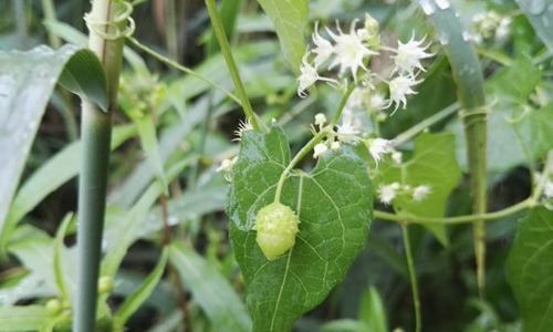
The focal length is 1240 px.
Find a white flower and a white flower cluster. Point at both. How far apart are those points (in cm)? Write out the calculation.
White flower: at (350, 51), depth ≈ 32.8 cm
White flower cluster: at (358, 62), depth ≈ 32.4 cm
Difference in the image plane ≈ 0.4 cm
Depth difference = 32.8 - 32.4 = 0.4 cm
Total distance = √(difference in the image plane² + depth difference²) = √(0.4² + 0.4²) = 0.6 cm
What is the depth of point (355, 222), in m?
0.329
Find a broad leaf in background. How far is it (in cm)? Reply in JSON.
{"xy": [430, 175], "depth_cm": 45.0}
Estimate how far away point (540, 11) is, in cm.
35.5
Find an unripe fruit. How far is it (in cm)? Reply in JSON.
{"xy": [275, 229], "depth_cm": 31.7}
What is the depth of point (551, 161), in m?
0.393
